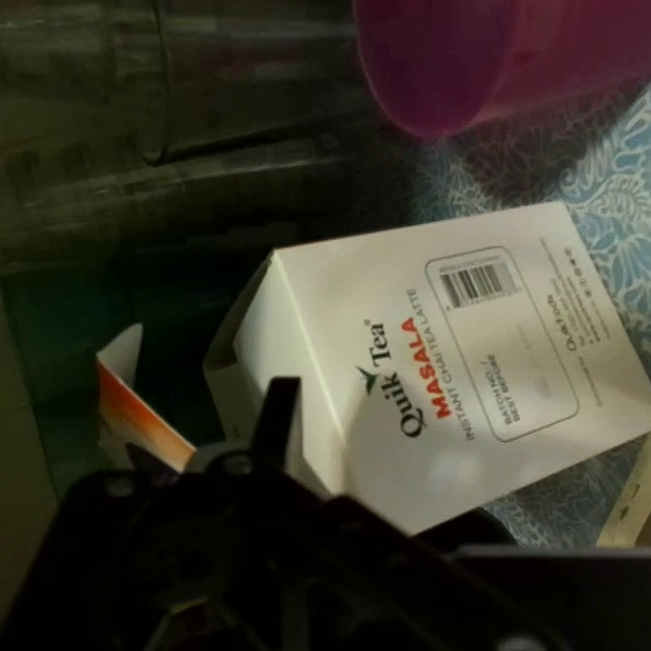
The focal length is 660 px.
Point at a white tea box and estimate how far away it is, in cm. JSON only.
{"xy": [482, 353], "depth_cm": 22.2}
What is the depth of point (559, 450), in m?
0.22
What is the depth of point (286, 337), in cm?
21.4
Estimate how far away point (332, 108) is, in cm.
30.8
